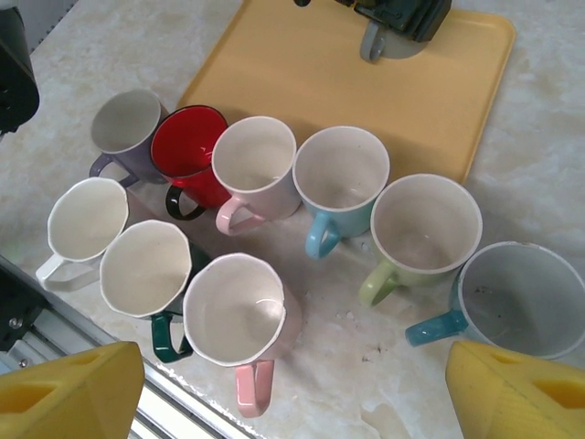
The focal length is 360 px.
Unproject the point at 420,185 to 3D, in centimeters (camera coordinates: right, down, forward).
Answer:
(10.5, -3.1, 29.6)

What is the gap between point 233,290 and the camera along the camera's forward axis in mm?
336

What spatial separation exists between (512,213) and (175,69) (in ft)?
1.604

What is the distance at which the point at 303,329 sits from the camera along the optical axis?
36.4 cm

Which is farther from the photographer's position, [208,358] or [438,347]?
[438,347]

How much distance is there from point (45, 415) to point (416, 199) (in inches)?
11.88

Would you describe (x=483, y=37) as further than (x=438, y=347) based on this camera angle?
Yes

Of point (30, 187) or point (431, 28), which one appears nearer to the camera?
point (431, 28)

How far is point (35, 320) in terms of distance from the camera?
428 millimetres

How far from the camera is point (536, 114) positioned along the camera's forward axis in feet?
1.312

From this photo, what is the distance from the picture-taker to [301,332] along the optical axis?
363mm

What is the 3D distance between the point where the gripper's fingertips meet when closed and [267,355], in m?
0.189

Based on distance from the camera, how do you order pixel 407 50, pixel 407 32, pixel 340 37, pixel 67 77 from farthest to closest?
pixel 67 77 → pixel 340 37 → pixel 407 50 → pixel 407 32

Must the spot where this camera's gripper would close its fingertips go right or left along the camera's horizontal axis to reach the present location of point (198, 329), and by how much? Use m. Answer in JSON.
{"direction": "left", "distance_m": 0.075}

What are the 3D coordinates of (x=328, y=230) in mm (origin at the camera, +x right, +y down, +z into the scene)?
(31, 6, 308)

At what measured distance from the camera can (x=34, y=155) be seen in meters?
0.528

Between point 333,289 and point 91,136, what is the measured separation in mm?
313

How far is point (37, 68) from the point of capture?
60.2cm

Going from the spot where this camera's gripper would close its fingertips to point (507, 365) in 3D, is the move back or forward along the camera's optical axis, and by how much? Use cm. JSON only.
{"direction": "back", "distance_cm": 1.7}

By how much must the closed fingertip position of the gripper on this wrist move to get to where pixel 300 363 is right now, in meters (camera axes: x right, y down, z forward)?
(0.007, 0.102, 0.259)

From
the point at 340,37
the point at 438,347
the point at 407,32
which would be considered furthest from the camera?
the point at 340,37

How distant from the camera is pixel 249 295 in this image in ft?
1.192

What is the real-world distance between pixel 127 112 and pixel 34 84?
7.68 inches

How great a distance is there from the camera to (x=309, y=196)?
0.340 meters

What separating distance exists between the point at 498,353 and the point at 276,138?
0.301 metres

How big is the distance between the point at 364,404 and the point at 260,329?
0.400 ft

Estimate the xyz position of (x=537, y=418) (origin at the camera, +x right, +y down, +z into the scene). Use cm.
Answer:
(4.2, 3.4, 6.1)
